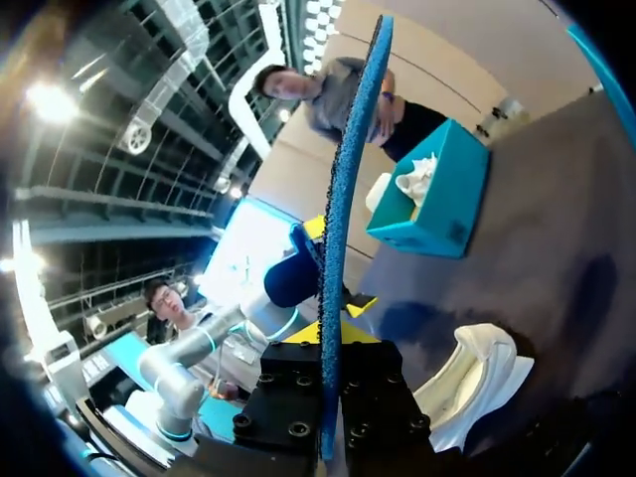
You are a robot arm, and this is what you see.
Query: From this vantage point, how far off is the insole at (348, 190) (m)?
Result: 0.067 m
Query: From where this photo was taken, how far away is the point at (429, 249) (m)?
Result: 0.470 m
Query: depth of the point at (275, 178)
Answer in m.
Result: 2.010 m
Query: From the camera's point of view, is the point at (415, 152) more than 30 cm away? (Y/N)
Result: Y
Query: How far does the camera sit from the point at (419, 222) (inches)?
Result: 14.4 in
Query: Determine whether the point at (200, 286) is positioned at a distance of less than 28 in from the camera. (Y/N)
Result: N
